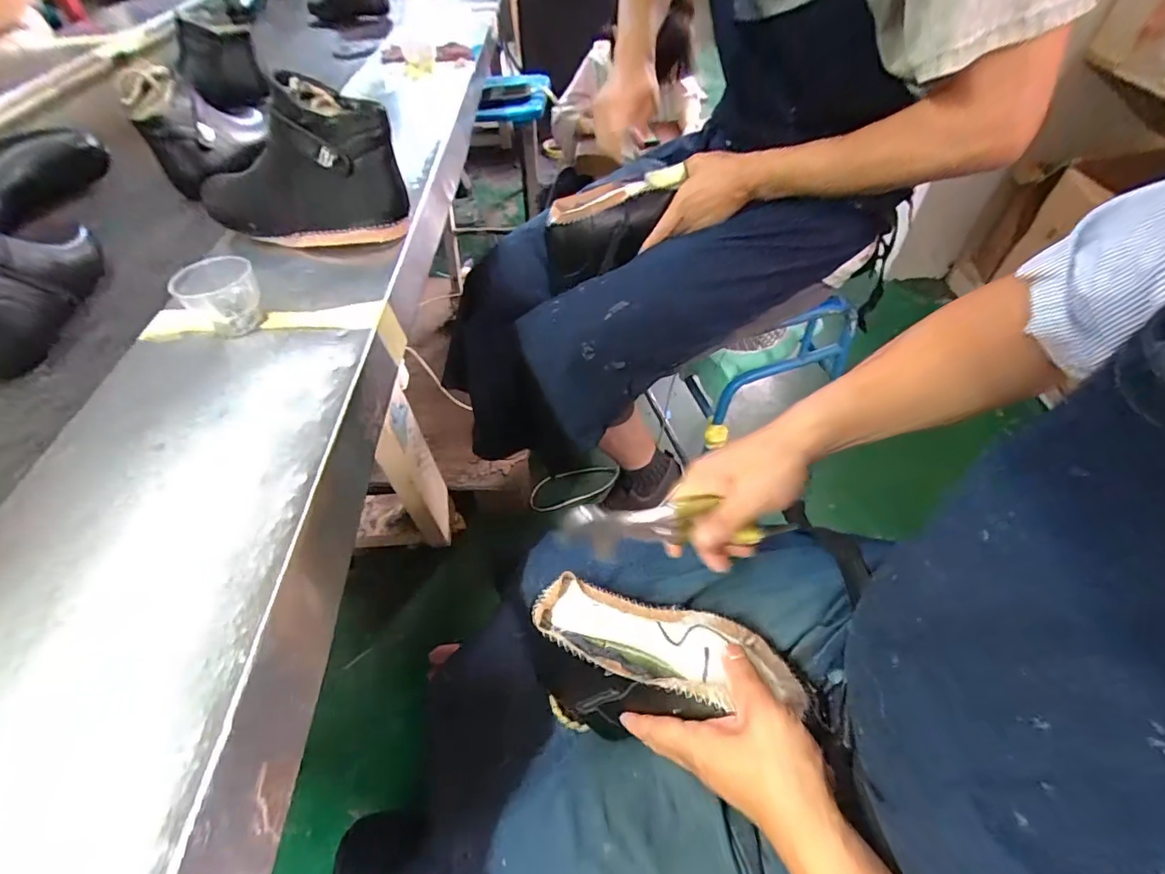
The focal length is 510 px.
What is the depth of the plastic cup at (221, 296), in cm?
46.3
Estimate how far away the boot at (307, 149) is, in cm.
53.6
